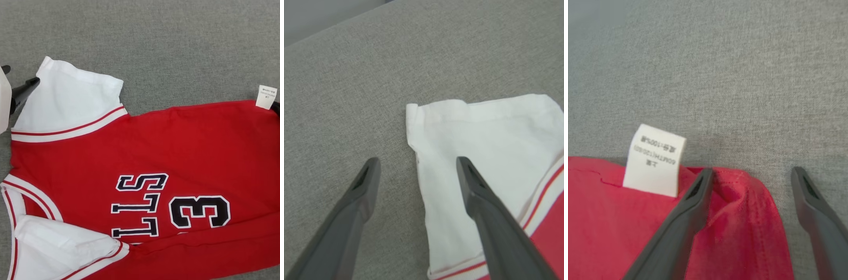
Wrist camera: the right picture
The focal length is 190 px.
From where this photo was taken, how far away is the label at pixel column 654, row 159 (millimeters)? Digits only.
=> 91
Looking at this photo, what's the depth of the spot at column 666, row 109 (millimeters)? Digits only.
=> 144
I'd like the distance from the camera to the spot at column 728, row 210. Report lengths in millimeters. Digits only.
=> 88
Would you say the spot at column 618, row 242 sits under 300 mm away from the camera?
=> Yes.
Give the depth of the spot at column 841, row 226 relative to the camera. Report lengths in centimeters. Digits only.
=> 6
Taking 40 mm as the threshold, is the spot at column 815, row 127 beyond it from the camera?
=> Yes.
